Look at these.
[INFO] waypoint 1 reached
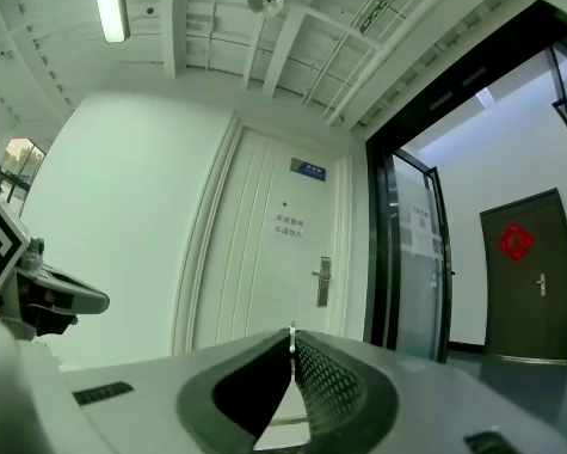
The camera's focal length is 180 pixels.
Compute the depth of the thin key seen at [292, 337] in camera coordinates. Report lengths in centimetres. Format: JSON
{"answer_cm": 9.5}
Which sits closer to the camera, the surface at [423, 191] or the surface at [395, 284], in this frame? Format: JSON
{"answer": "surface at [395, 284]"}
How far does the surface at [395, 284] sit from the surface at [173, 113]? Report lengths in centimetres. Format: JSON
{"answer_cm": 201.8}
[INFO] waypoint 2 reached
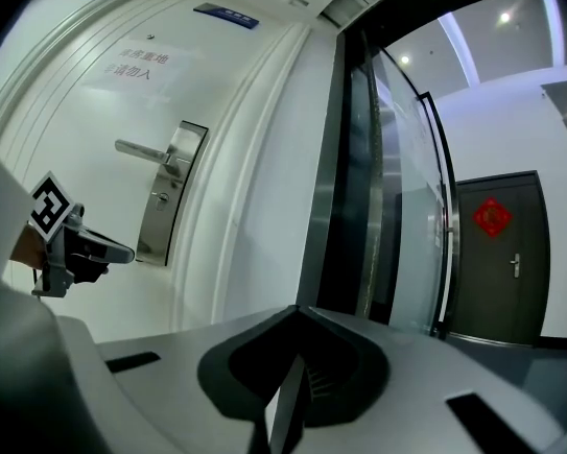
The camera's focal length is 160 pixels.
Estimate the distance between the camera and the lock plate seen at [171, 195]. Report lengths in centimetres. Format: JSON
{"answer_cm": 30.2}
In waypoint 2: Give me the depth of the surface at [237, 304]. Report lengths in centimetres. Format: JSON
{"answer_cm": 32.3}
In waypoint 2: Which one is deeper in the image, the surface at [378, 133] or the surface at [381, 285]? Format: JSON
{"answer": "surface at [378, 133]"}
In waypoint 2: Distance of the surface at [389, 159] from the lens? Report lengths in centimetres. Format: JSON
{"answer_cm": 33.1}
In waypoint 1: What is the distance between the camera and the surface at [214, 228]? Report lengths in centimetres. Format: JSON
{"answer_cm": 104.5}
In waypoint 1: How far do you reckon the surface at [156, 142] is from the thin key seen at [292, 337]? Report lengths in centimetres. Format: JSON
{"answer_cm": 143.6}
